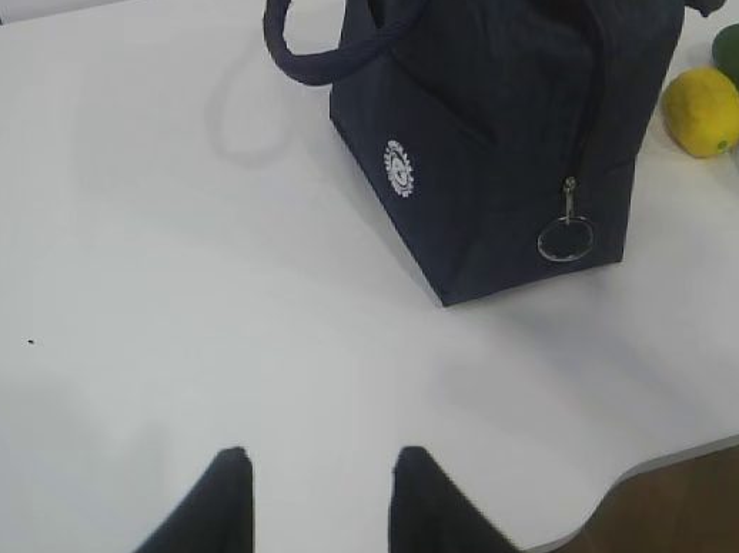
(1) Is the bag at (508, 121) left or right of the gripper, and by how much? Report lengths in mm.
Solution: 92 millimeters right
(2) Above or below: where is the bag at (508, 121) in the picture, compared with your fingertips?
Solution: Above
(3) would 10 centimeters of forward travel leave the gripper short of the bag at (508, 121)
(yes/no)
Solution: Yes
